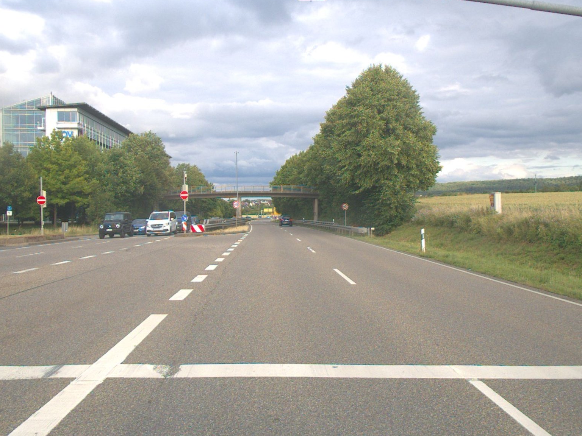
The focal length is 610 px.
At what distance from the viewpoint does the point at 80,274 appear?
15622 mm

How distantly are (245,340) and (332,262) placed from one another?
511 inches

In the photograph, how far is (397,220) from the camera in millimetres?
48690

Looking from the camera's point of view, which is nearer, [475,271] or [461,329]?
[461,329]

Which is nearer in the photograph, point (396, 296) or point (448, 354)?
point (448, 354)

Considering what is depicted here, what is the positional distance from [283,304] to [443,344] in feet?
12.0

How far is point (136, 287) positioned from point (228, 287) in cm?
195

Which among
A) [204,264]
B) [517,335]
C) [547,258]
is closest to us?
[517,335]

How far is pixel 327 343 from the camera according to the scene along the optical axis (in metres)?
7.28

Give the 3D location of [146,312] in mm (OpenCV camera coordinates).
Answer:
(-2248, 1402, 9476)

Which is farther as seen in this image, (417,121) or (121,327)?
(417,121)

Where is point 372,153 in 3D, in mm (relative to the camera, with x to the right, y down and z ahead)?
(6265, -4687, 47011)

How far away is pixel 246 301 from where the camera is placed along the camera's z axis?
10.8m

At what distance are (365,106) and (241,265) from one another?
3297 centimetres

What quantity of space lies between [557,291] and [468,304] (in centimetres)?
322

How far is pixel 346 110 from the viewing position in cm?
4973

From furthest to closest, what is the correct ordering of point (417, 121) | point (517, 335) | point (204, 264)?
1. point (417, 121)
2. point (204, 264)
3. point (517, 335)

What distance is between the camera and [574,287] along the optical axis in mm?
13214

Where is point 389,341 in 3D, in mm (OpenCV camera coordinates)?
(1202, 1447, 7513)

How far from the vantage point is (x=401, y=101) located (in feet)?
168

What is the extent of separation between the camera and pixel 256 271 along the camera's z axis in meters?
16.6

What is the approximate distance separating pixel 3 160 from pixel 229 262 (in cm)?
4692

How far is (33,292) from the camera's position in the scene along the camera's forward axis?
12109 millimetres
